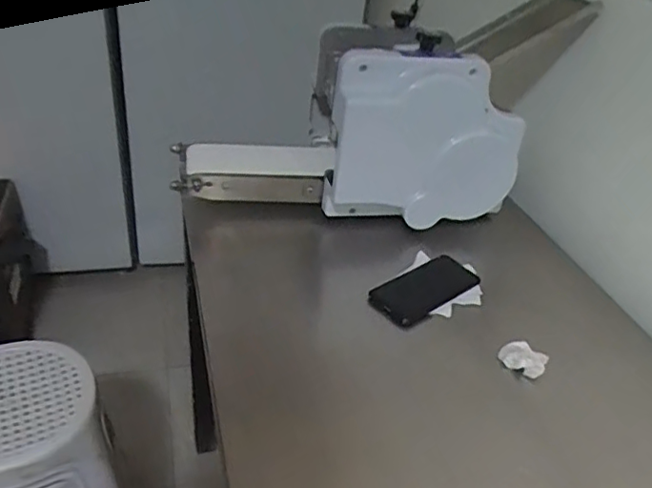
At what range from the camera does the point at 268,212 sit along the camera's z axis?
0.967 meters

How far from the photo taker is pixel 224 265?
1.042 m

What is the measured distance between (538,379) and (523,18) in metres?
0.556

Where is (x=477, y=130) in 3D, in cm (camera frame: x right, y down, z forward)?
(22.8, -17.2, 89.4)

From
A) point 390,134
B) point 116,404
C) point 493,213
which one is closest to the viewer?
point 390,134

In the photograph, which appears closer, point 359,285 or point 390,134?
point 390,134

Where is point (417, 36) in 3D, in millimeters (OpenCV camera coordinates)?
(131, -296, 846)

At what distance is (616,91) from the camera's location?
93.4 cm

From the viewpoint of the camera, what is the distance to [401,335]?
78.5 centimetres

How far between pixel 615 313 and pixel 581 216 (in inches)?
7.94

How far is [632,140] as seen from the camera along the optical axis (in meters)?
0.945

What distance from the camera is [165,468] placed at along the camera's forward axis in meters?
1.498

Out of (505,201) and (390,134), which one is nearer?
(390,134)

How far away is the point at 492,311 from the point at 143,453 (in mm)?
1073

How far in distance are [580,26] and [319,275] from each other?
0.583 metres

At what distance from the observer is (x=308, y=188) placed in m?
0.957

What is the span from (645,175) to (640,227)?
83 millimetres

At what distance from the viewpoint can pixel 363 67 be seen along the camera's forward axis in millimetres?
808

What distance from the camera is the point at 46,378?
101.6cm

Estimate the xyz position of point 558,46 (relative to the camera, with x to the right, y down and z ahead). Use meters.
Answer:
(0.370, -0.316, 0.945)

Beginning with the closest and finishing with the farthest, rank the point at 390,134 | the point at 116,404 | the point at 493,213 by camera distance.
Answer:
the point at 390,134 → the point at 493,213 → the point at 116,404

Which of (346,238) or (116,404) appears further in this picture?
(116,404)

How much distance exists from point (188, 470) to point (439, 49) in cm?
118.8
